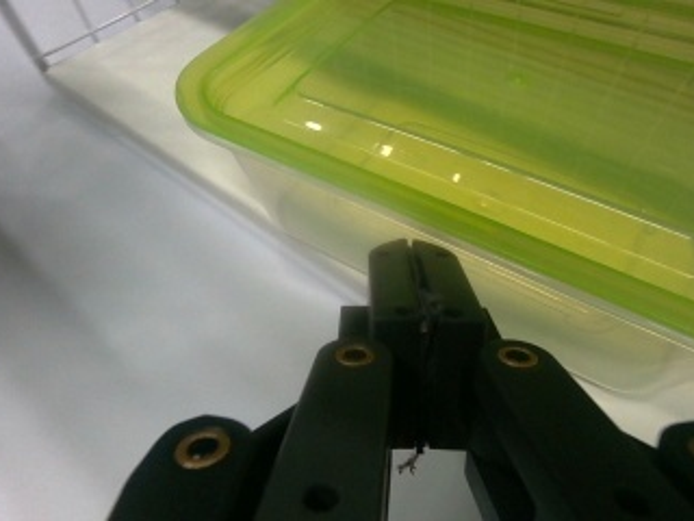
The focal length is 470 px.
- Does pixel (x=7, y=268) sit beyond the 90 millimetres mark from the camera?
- yes
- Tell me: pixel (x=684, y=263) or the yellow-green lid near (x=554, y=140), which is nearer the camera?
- pixel (x=684, y=263)
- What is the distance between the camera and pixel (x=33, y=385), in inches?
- approx. 5.6 inches
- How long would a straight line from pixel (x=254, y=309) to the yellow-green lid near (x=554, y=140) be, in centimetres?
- approx. 12.4 centimetres
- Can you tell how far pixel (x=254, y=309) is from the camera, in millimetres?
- approx. 153 millimetres
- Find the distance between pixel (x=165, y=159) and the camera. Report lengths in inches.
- approx. 7.2 inches
